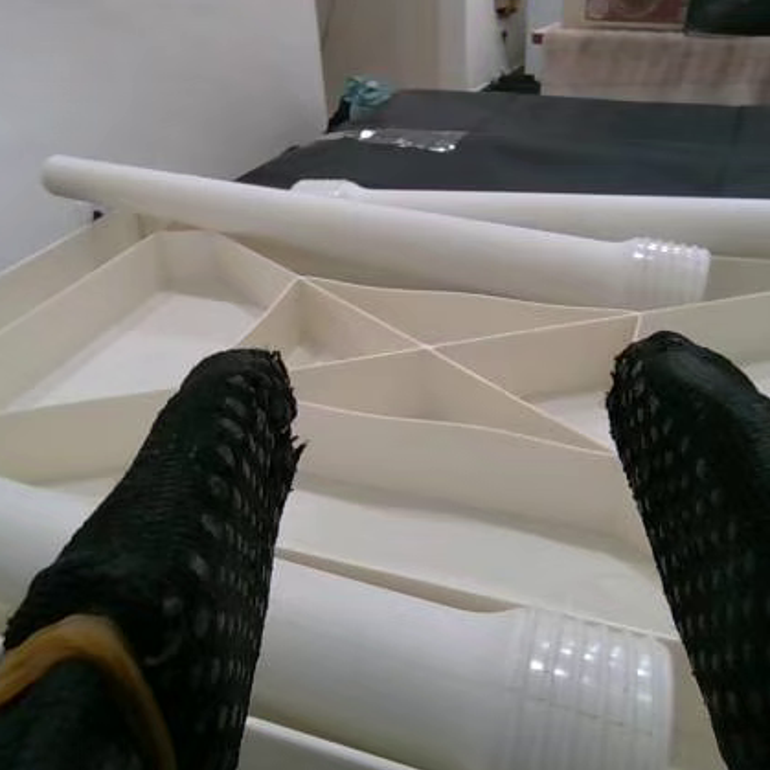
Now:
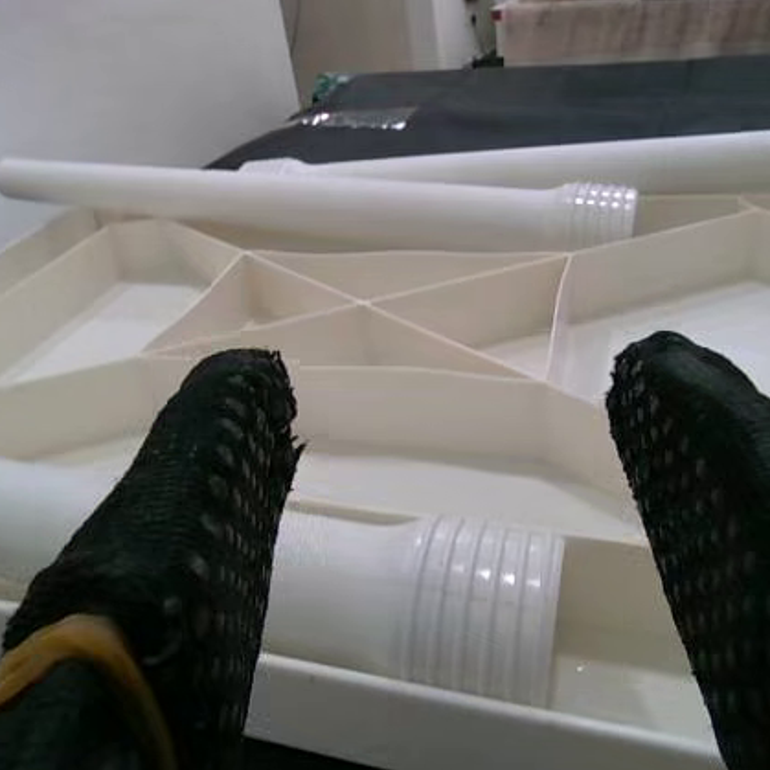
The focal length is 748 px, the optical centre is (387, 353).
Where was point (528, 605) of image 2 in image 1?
[641, 725]
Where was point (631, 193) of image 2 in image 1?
[703, 255]
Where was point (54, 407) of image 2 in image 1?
[105, 430]
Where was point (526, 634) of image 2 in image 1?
[639, 760]
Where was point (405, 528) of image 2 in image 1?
[500, 620]
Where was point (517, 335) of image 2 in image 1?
[578, 392]
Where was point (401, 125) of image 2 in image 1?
[447, 149]
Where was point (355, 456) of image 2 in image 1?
[417, 512]
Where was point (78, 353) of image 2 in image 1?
[121, 367]
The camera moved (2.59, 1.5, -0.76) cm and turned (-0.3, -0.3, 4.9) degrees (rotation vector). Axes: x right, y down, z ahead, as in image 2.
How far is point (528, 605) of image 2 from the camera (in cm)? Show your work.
In image 1: (641, 725)
Lens distortion: small
Without the rotation = (641, 725) rotated by (0.3, 0.3, -4.9) degrees = (675, 698)
Disparity in x = 675 - 528 = 147 px
Pixels from centre = 675 - 387 = 288 px
Depth = (focal length * move right - pixels from centre * move ahead) / disparity = (748 * 2.59 - 288 * (-0.76)) / 147 = (1937.32 - (-218.88)) / 147 = 2156.2 / 147 = 14.7 cm
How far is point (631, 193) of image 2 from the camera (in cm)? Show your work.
In image 1: (703, 255)
Lens distortion: small
Without the rotation = (703, 255) rotated by (0.3, 0.3, -4.9) degrees = (698, 224)
Disparity in x = 698 - 631 = 67 px
Pixels from centre = 698 - 387 = 311 px
Depth = (focal length * move right - pixels from centre * move ahead) / disparity = (748 * 2.59 - 311 * (-0.76)) / 67 = (1937.32 - (-236.36)) / 67 = 2173.68 / 67 = 32.4 cm
